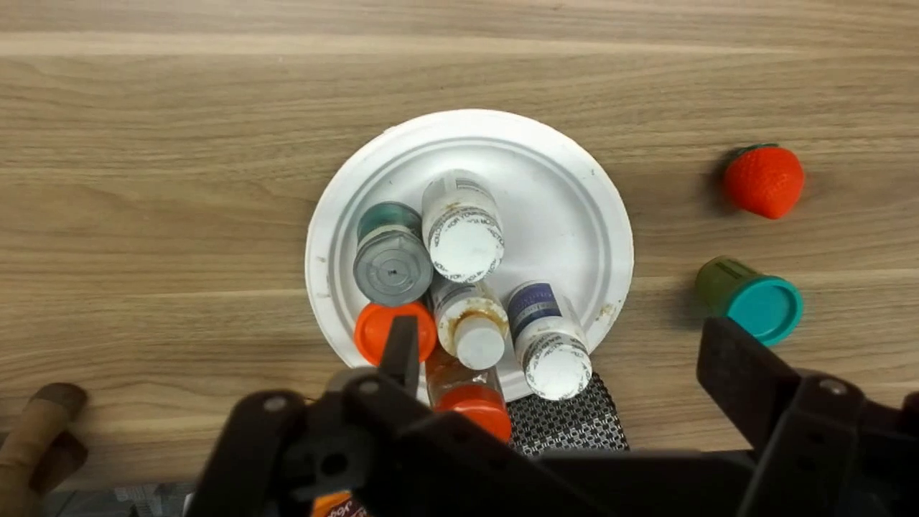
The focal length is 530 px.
### If a spotlight sweeping sideways lit the white-capped bottle seen at <547, 331> first and then the toy strawberry seen at <764, 174>, which way was it moving, right or left?
A: right
B: left
A

### Would denying that the white-capped bottle seen at <547, 331> is to the right of the toy strawberry seen at <764, 174> be a mistake?
A: no
B: yes
A

